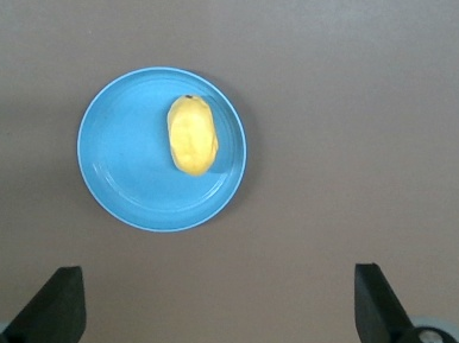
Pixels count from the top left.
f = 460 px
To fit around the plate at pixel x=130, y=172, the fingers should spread 20 cm.
